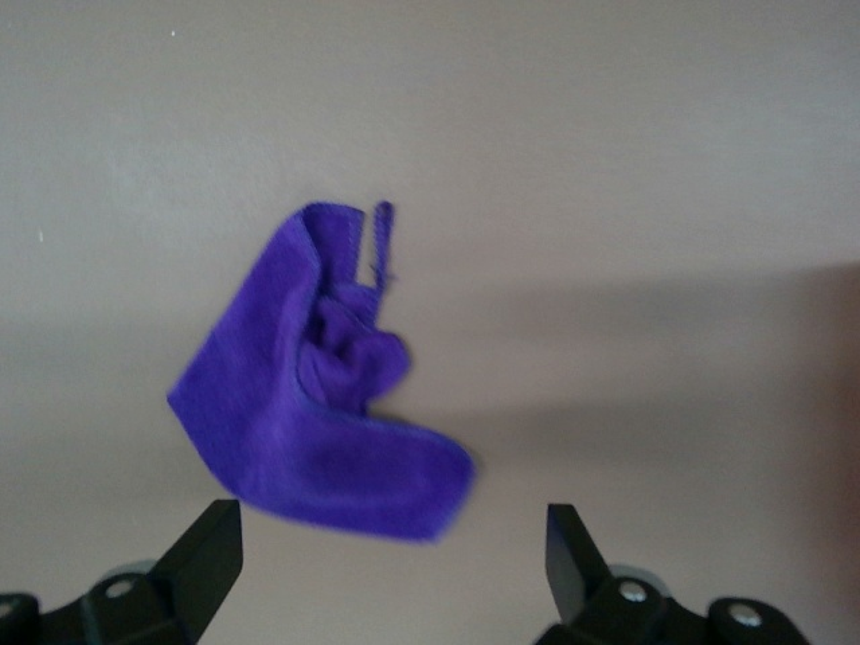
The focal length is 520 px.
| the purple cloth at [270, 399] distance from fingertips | 14 cm |
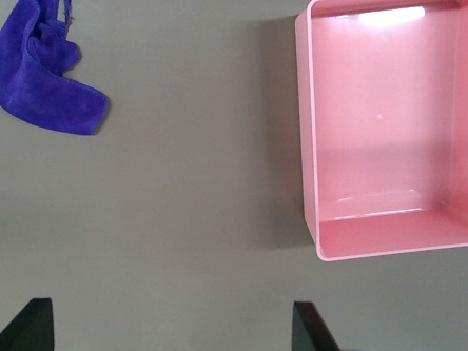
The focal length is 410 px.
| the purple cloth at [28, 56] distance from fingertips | 45 cm |
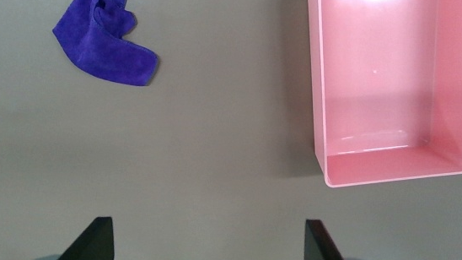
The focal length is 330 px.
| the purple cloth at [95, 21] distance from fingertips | 45 cm |
